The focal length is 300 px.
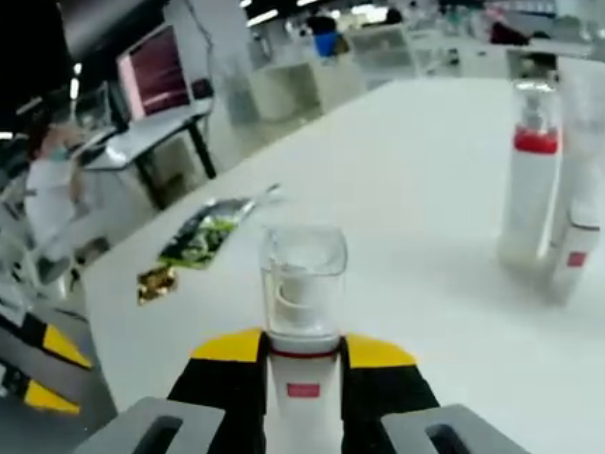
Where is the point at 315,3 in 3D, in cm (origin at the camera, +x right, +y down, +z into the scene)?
(20.7, -388.8, 413.9)

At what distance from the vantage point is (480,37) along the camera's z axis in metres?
2.104

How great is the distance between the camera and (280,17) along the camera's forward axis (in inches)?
167.70

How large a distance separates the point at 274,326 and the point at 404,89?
36.91 inches

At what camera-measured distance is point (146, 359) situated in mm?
257

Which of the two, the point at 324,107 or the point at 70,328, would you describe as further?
the point at 324,107

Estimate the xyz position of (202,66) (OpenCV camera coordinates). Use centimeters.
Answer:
(-143.2, -222.7, 359.3)

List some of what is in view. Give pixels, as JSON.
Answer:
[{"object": "red band", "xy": [535, 142]}, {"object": "clear cap", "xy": [303, 281]}]

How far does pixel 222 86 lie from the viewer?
3.805 metres

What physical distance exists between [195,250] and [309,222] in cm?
16.2

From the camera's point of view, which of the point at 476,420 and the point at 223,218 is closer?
the point at 476,420

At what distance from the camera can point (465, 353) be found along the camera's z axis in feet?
0.606

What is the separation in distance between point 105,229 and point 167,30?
1402mm

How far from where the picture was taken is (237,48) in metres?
3.693

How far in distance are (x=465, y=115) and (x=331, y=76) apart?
2.346m

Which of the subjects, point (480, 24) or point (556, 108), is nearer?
point (556, 108)

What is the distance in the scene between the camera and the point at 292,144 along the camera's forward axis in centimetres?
65.4

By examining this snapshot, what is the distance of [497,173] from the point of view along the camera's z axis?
348 millimetres
